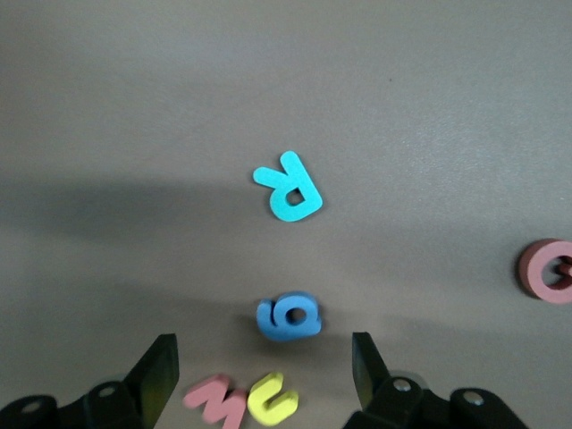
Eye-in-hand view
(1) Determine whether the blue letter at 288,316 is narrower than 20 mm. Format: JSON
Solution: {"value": false}
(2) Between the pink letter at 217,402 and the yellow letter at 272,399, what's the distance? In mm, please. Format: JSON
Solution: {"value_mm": 31}
